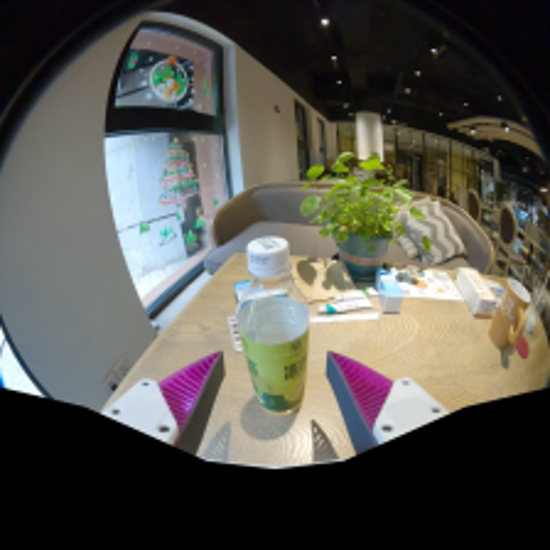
Estimate the distance between the camera and the leafy potted plant at (362, 205). In millimetres, please. Format: JSON
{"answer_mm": 416}
what depth is the white-lidded cup at (266, 259) at
In millimetres, please. Format: JSON
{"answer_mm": 144}
Q: distance between the pale round table at (418, 344) and the leafy potted plant at (362, 205)? In millimetres, please. Format: JSON
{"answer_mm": 304}
Could you tell me how far apart the white-lidded cup at (266, 259) and the spot at pixel (278, 106) really are? In millimetres, please. Format: JSON
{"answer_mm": 2929}
Determine the additional camera distance of the spot at pixel (413, 295) over the pale round table at (418, 344). In millimetres, please. Format: JSON
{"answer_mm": 124}
closest to cam between the spot at pixel (207, 227) and the spot at pixel (317, 286)? Format: JSON
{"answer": "spot at pixel (317, 286)"}
Who's closer to the camera, the spot at pixel (278, 106) or the spot at pixel (281, 209)? Format: JSON
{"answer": "spot at pixel (281, 209)"}
